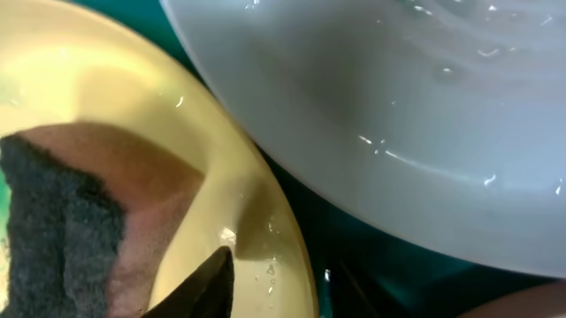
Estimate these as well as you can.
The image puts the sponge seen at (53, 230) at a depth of 8.1 cm.
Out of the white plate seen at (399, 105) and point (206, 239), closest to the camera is the white plate seen at (399, 105).
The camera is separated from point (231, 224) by 9.8 cm.
